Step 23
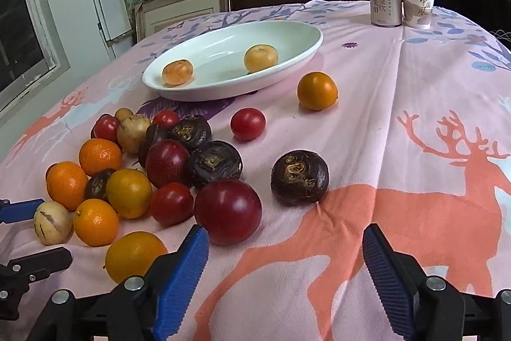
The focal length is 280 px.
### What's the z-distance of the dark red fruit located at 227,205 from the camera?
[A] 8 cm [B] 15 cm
[B]

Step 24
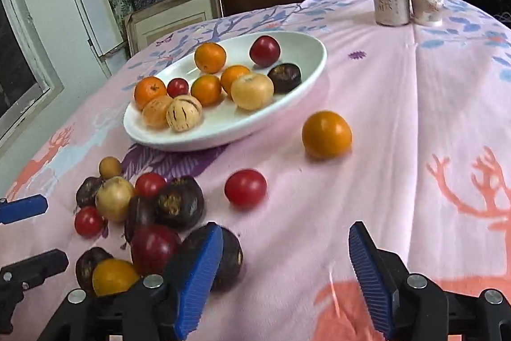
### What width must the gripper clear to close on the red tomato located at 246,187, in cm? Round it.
3 cm

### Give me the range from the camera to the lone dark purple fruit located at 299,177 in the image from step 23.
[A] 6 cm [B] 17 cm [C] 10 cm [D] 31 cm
[B]

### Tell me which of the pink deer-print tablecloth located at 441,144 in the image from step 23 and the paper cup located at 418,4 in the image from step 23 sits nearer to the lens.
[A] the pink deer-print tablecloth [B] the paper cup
[A]

